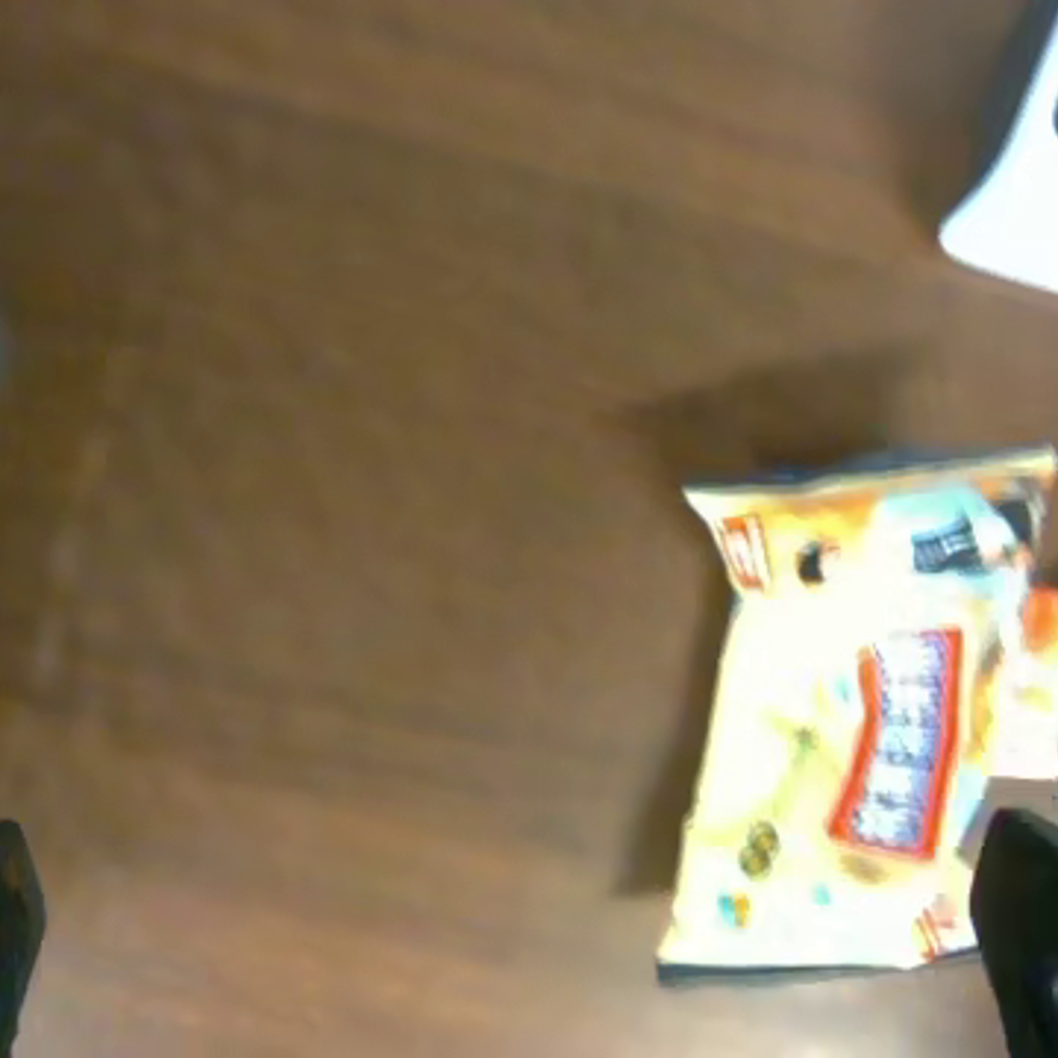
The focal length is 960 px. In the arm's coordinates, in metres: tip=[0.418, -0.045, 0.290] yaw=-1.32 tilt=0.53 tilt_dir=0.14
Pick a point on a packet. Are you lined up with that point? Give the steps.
Packet: pixel (880, 553)
Spot straight below the gripper: (467, 665)
Gap right in the picture ~ 0.147 m
Gap up in the picture ~ 0.044 m
Picture right, in the arm's axes = (cos(yaw), sin(yaw)) = (cos(-1.32), sin(-1.32)) = (0.248, -0.969)
Picture up, in the arm's axes = (-sin(yaw), cos(yaw)) = (0.969, 0.248)
Move = gap right * picture right + gap up * picture up = 0.147 * (0.248, -0.969) + 0.044 * (0.969, 0.248) = (0.079, -0.132) m
Goal = tip + move = (0.418, -0.045) + (0.079, -0.132) = (0.497, -0.177) m
Length of the move = sqrt(0.079**2 + (-0.132)**2) = 0.154 m
Lined up (within 0.02 m)? 0.154 >= 0.02, so no
